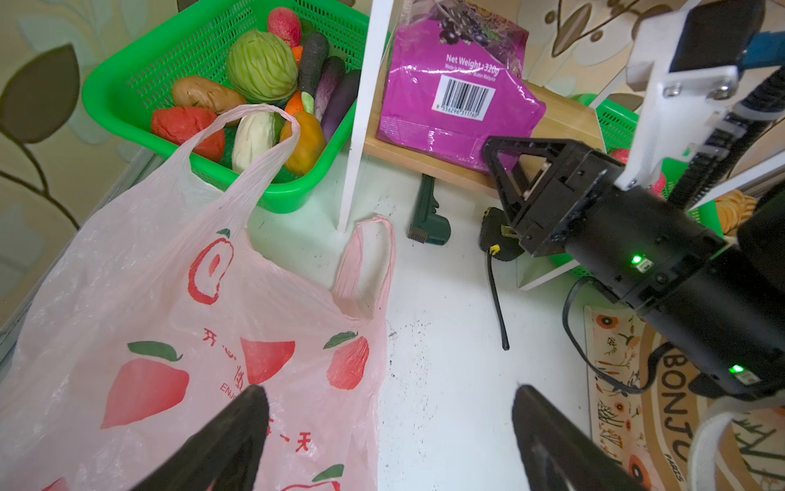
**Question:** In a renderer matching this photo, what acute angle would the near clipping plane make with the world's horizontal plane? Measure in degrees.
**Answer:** 30°

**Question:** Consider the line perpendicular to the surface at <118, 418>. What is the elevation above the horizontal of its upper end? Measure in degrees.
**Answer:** 21°

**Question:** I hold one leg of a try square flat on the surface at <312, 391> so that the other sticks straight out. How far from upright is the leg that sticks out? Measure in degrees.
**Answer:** 36°

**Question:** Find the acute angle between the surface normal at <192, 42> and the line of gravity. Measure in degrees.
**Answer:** 82°

